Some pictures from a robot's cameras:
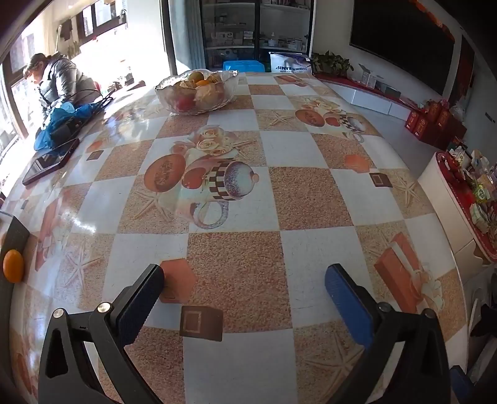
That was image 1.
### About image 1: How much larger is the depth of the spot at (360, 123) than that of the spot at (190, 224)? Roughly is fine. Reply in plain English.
Relative to the camera, the spot at (360, 123) is deeper than the spot at (190, 224) by 0.09 m.

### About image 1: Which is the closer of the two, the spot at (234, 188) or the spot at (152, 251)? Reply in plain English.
Of the spot at (234, 188) and the spot at (152, 251), the camera is closer to the spot at (152, 251).

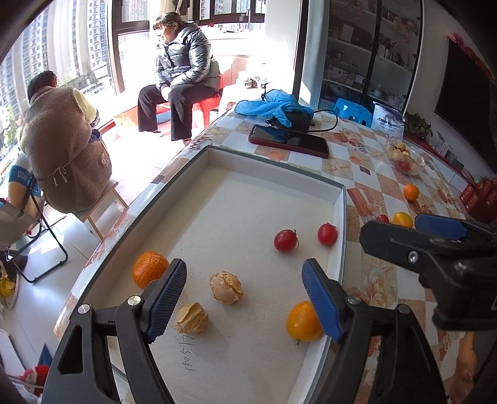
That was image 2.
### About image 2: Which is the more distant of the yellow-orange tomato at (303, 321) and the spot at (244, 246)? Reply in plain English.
Checking the yellow-orange tomato at (303, 321) against the spot at (244, 246), the farther from the camera turns out to be the spot at (244, 246).

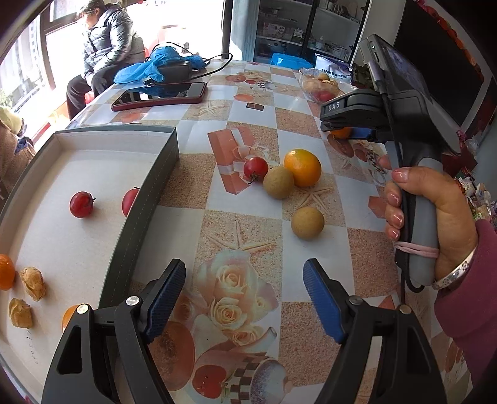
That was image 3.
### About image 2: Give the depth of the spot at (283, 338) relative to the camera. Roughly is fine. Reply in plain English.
The camera sees the spot at (283, 338) at a depth of 0.14 m.

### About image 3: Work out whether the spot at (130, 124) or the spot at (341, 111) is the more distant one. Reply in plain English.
Between the spot at (130, 124) and the spot at (341, 111), the one lying at greater depth is the spot at (130, 124).

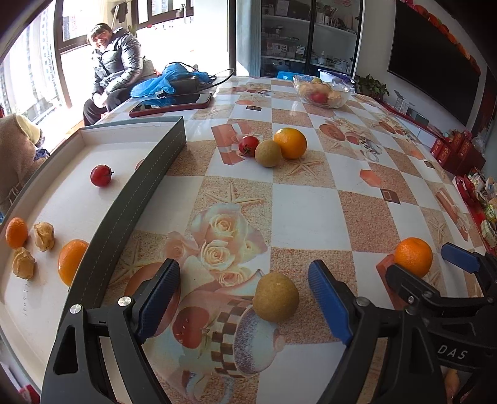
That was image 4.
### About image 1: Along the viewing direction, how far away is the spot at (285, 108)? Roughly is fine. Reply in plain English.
Along the camera's viewing axis, the spot at (285, 108) is 0.25 m out.

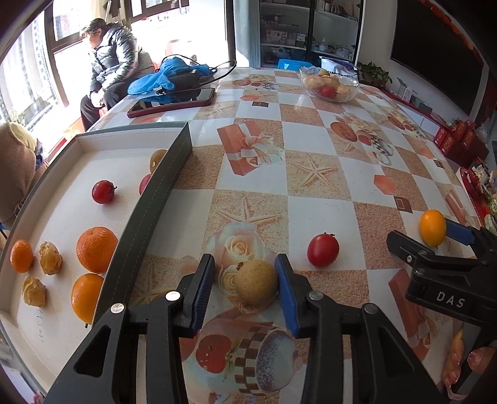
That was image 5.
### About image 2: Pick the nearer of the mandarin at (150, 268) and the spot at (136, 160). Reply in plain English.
Looking at the mandarin at (150, 268) and the spot at (136, 160), the camera sits closer to the mandarin at (150, 268).

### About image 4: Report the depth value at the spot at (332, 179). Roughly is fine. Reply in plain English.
The z-distance from the camera to the spot at (332, 179) is 0.18 m.

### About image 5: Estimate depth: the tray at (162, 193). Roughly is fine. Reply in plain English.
Along the camera's viewing axis, the tray at (162, 193) is 0.15 m out.

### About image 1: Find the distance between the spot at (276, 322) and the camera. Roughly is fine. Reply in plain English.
Judging by eye, the spot at (276, 322) is 0.10 m from the camera.

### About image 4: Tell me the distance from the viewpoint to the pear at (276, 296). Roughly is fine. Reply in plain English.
Measured from the camera, the pear at (276, 296) is 0.09 m away.

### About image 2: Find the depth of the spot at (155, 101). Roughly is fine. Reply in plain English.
The camera is separated from the spot at (155, 101) by 1.15 m.

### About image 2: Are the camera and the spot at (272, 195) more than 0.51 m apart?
Nope

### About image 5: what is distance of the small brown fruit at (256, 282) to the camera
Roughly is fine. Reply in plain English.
In camera coordinates, the small brown fruit at (256, 282) has a depth of 0.10 m.

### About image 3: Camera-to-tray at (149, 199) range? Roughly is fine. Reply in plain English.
The camera's distance to the tray at (149, 199) comes out to 0.13 m.

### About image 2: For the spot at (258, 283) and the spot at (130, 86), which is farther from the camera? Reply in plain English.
Between the spot at (130, 86) and the spot at (258, 283), the one that lies farther from the camera is the spot at (130, 86).

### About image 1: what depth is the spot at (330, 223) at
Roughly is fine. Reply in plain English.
From the lens, the spot at (330, 223) is about 0.13 m away.

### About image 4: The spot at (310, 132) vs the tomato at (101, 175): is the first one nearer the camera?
Nope

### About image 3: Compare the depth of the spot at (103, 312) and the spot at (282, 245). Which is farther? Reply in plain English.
Between the spot at (103, 312) and the spot at (282, 245), the one lying at greater depth is the spot at (282, 245).

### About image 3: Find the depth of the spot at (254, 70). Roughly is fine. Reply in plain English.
The estimated depth of the spot at (254, 70) from the camera is 0.36 m.

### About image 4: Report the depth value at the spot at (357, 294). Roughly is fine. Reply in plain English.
The spot at (357, 294) is at a depth of 0.11 m.

